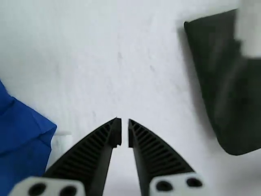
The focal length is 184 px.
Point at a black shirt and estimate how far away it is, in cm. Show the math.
Pixel: (222, 81)
Opposite edges: (215, 15), (251, 151)
Size in pixels = sqrt((251 - 215)^2 + (151 - 15)^2) = 141 px
Physical size: about 16.7 cm
Distance = focal length * physical size / size in pixels = 184 * 16.7 / 141 = 21.8 cm
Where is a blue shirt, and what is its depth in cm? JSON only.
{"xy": [20, 139], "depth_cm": 21.7}
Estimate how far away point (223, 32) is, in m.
0.203
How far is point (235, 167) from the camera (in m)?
0.247
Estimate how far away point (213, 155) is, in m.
0.244
